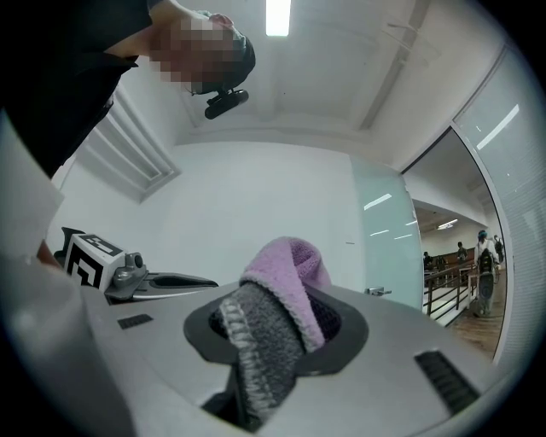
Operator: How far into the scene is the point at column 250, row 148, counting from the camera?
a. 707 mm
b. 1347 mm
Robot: b. 1347 mm
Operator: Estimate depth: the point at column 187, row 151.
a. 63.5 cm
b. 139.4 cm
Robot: b. 139.4 cm
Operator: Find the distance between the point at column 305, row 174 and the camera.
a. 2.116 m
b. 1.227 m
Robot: b. 1.227 m
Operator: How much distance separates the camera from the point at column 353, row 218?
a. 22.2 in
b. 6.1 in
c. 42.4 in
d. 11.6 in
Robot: c. 42.4 in
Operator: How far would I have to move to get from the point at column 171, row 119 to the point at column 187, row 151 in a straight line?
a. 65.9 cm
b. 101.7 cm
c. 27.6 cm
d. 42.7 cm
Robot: a. 65.9 cm
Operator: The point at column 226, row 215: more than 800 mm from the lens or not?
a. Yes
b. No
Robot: a. Yes
